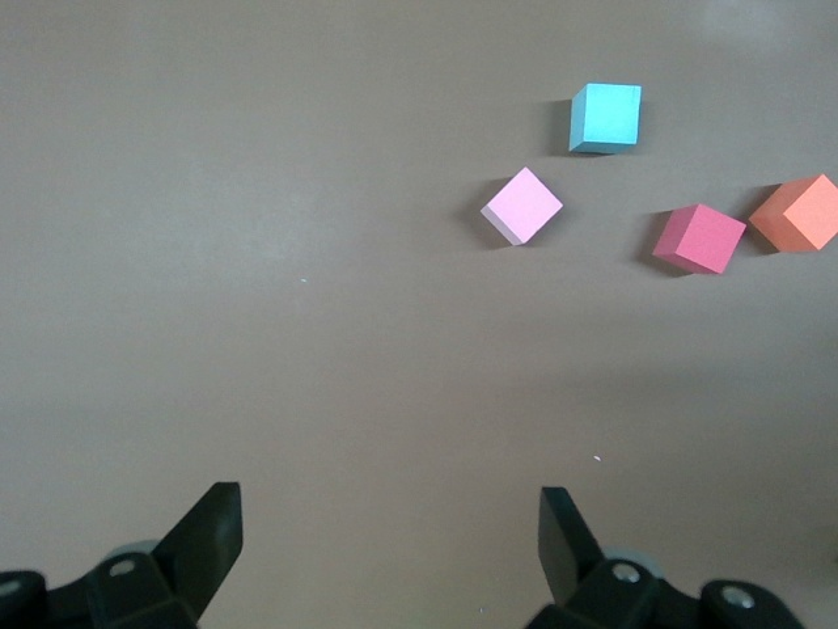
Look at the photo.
**Question:** Please give the horizontal and the vertical move that line up the jaws with the pink block @ (521,207).
**Answer:** 11.7 cm to the right, 15.0 cm up

**Question:** find the forward offset of the pink block @ (521,207) from the fingertips along the gripper's axis
**Answer:** Approx. 40.4 cm

